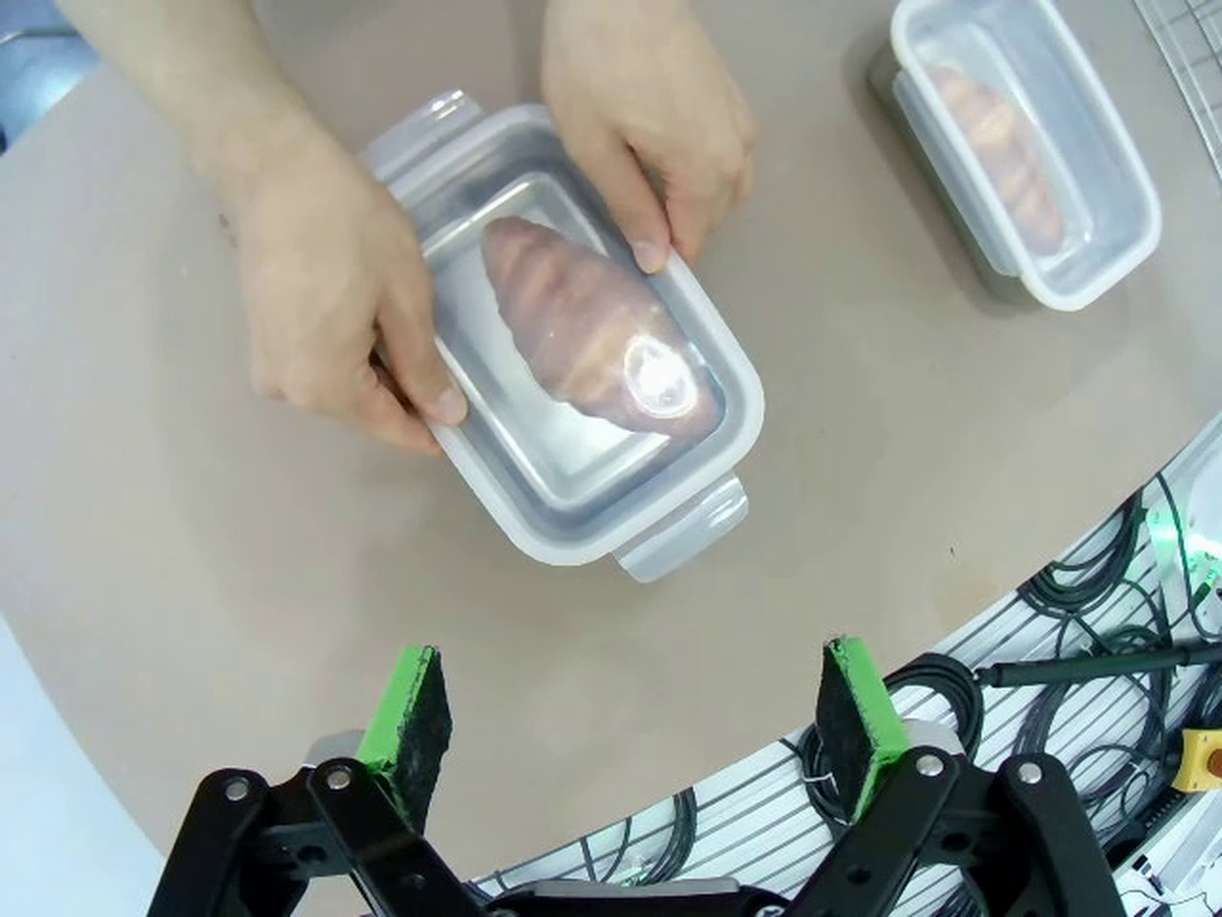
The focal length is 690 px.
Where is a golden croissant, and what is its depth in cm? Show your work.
Position in the image: (583, 335)
Opposite edges: (508, 219), (667, 436)
Apparent size = sqrt((667 - 508)**2 + (436 - 219)**2) = 269 px
Real size ~ 13.3 cm
Depth = focal length * real size / apparent size = 690 * 13.3 / 269 = 34.1 cm
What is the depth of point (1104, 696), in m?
0.553
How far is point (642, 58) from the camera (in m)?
0.233
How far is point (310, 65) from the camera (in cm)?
32.5
